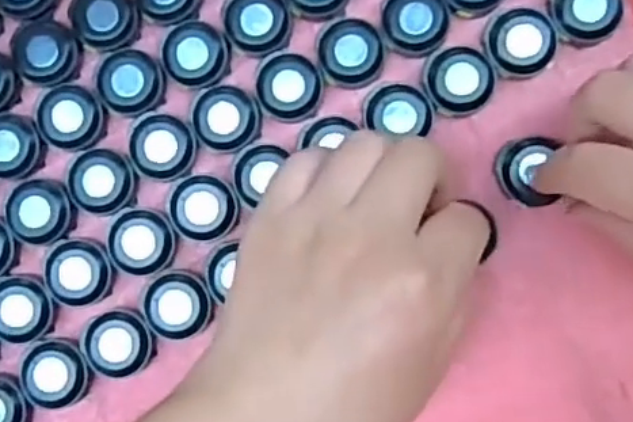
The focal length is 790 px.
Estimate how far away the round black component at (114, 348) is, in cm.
34.2
